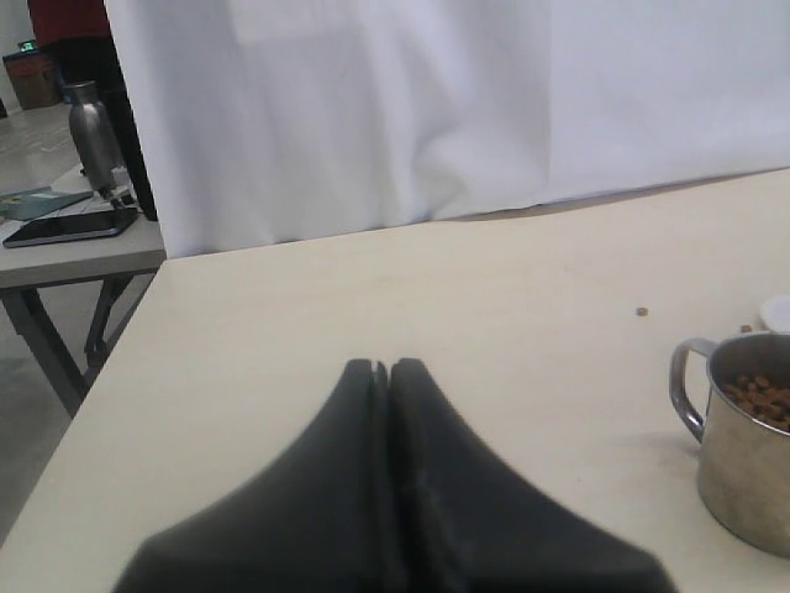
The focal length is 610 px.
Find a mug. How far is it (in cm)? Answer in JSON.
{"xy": [744, 454], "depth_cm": 28.3}
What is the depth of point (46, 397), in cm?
161.0
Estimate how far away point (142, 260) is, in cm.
76.1
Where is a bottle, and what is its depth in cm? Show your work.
Position in the image: (89, 122)
Endpoints: (75, 84), (111, 189)
Apparent span = √((111 − 75)² + (189 − 84)²) = 111 px
True span ≈ 16.6 cm
Depth = focal length × true span / apparent span = 610 × 16.6 / 111 = 91.2 cm
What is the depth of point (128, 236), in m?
0.805
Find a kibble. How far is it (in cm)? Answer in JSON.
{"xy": [763, 400], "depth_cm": 31.3}
